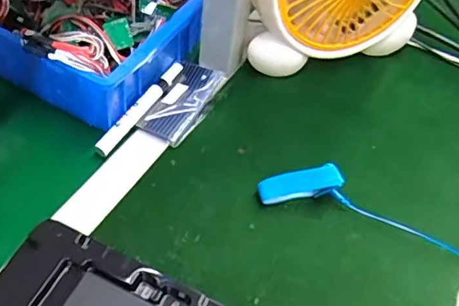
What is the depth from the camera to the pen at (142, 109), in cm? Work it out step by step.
Edge pixels: (182, 65), (97, 153)
Physical size across the view ≈ 13.2 cm
Apparent size = sqrt((182 - 97)^2 + (153 - 65)^2) = 122 px
Focal length ≈ 510 px
Depth = focal length * physical size / apparent size = 510 * 13.2 / 122 = 55.2 cm
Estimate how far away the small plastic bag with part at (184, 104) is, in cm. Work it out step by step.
Edge pixels: (209, 68), (158, 137)
Physical size across the view ≈ 9.5 cm
Apparent size = sqrt((209 - 158)^2 + (137 - 68)^2) = 86 px
Depth = focal length * physical size / apparent size = 510 * 9.5 / 86 = 56.3 cm
